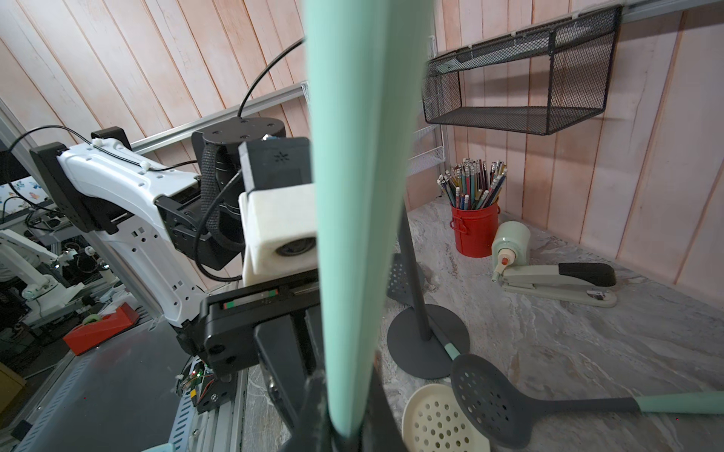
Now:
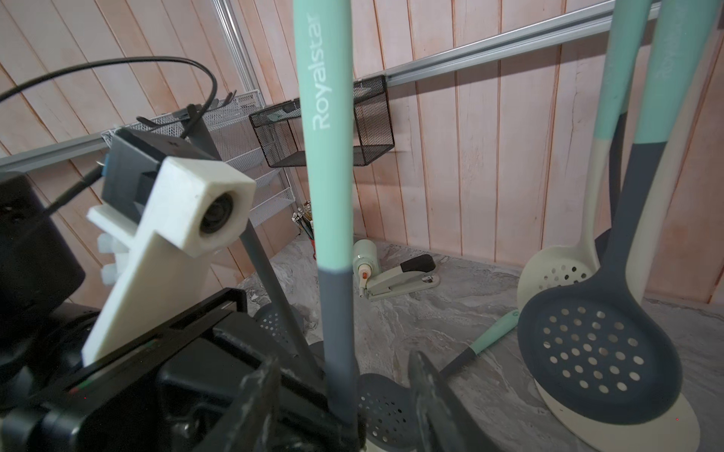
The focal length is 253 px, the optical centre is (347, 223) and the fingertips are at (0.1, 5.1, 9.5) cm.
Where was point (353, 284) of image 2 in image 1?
[486, 265]
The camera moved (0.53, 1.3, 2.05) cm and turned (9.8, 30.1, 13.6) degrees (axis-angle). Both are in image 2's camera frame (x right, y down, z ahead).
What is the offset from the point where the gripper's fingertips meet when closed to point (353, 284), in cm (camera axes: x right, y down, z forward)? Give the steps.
Match in image 1: (486, 265)
Lens distortion: small
Corrected for the turn = (486, 265) rotated by (-9.8, -30.1, -13.6) degrees = (354, 287)
Disparity in y = 287 - 284 = 3 px, too small to triangulate
Depth: about 8.4 cm
Right of the camera = (x - centre x) * depth / focal length = (353 - 347) * 8.4 / 253 = 0.2 cm
Down from the camera = (y - centre y) * depth / focal length = (284 - 223) * 8.4 / 253 = 2.0 cm
From the fingertips = (right, down, depth) - fingertips = (0.2, 2.0, 8.4) - (0.1, 5.1, 9.5) = (0.1, -3.1, -1.1) cm
Would the fingertips close on that exact spot? no
